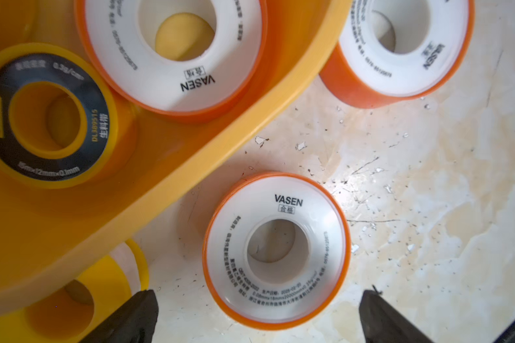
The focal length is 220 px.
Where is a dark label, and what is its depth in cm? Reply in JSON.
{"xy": [35, 67], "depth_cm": 8.5}
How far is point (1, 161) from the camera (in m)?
0.086
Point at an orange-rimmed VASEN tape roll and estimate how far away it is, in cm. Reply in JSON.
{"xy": [277, 238], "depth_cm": 12.6}
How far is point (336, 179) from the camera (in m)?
0.127
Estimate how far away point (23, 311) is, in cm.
9.1
